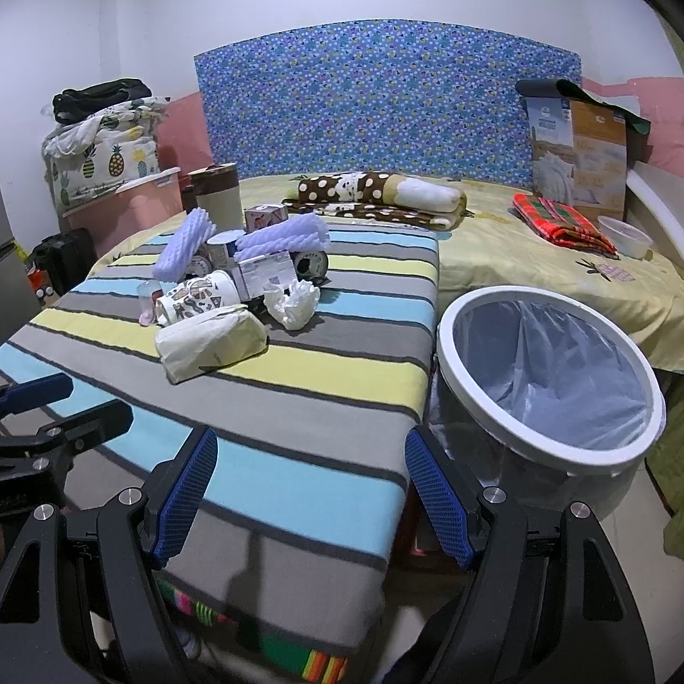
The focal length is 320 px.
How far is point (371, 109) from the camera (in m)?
1.15
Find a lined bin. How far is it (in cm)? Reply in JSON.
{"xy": [548, 379], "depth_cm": 32.2}
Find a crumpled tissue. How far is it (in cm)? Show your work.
Location: (293, 304)
Opposite edges: (274, 318), (307, 281)
Span in pixels = sqrt((307 - 274)**2 + (318 - 281)**2) = 50 px
True span ~ 4.4 cm
Depth = focal length * true span / span in pixels = 320 * 4.4 / 50 = 28.2 cm
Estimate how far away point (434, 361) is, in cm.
26.0
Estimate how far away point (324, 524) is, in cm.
15.1
